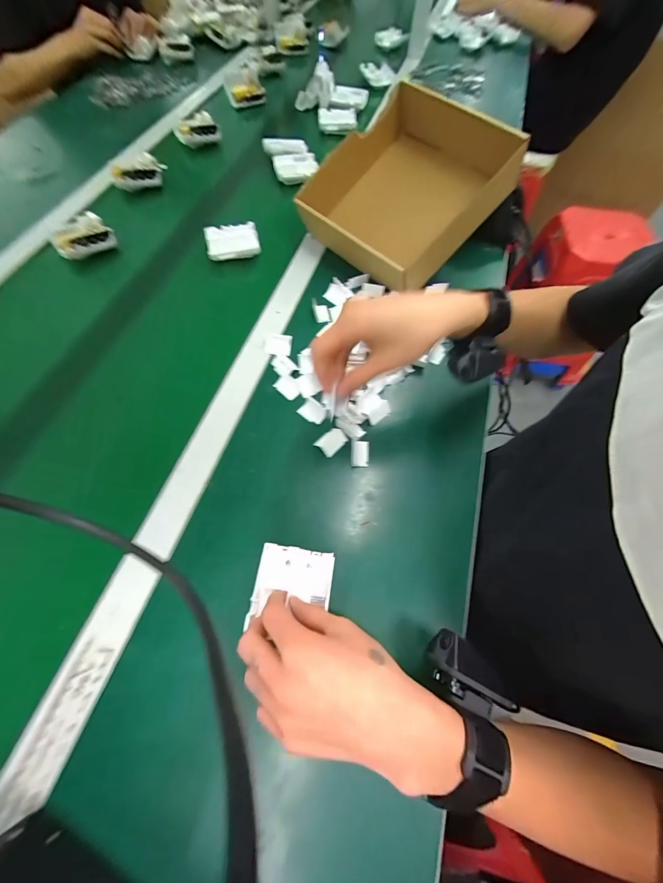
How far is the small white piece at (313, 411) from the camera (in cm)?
42.1
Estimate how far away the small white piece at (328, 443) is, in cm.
40.7
